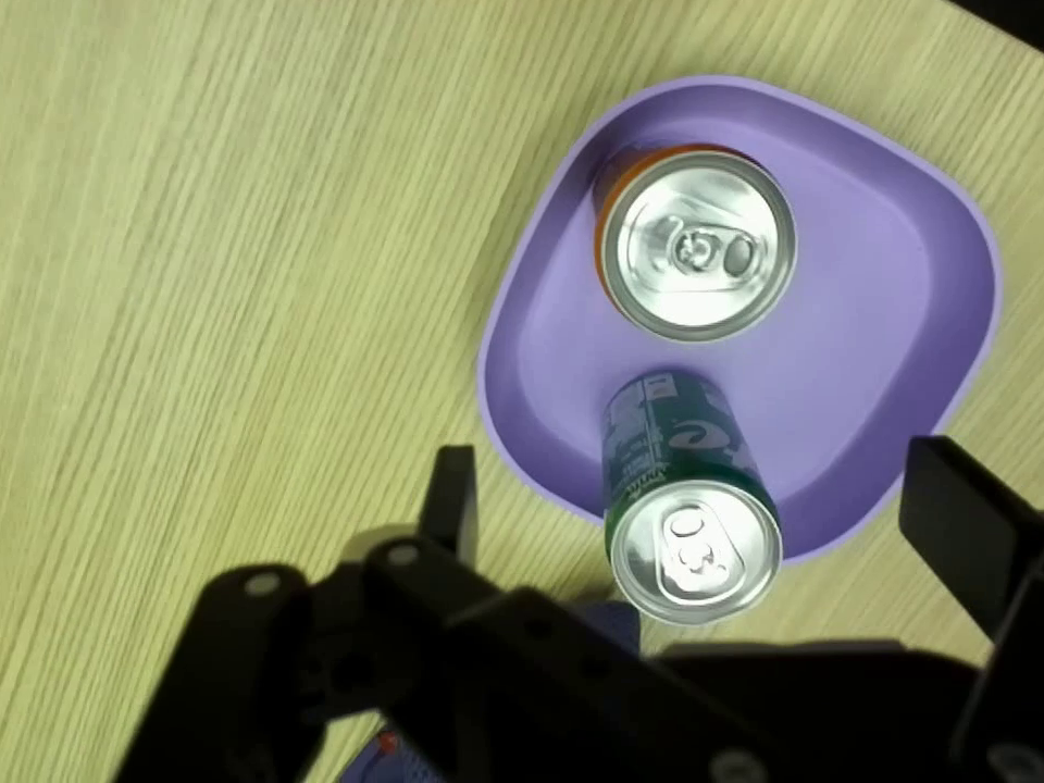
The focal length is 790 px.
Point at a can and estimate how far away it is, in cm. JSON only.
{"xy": [691, 507], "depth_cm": 24.8}
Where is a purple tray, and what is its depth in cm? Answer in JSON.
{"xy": [845, 376], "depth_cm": 34.3}
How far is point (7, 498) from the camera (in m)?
0.374
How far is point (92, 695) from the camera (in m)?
0.412
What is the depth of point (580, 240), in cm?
32.5
